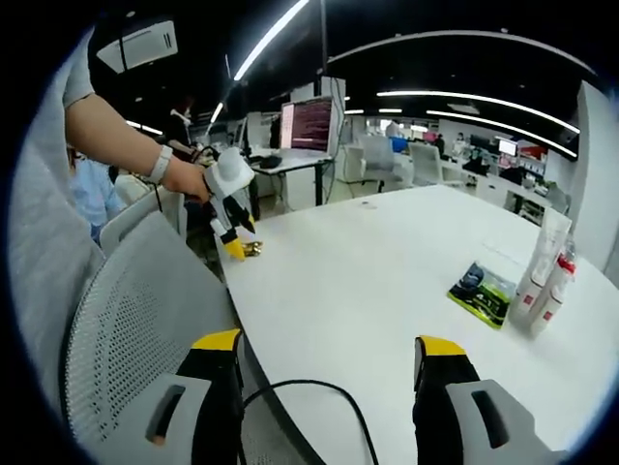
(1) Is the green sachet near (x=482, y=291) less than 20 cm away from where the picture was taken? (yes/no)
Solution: no
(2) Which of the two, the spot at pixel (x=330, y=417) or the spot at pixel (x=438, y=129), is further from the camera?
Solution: the spot at pixel (x=438, y=129)
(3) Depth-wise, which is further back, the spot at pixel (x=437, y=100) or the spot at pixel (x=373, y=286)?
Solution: the spot at pixel (x=437, y=100)
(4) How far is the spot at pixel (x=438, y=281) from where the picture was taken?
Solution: approximately 31.9 cm
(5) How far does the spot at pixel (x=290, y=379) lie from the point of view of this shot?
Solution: approximately 18.4 cm
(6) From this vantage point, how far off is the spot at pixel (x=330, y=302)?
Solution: approximately 28.8 cm
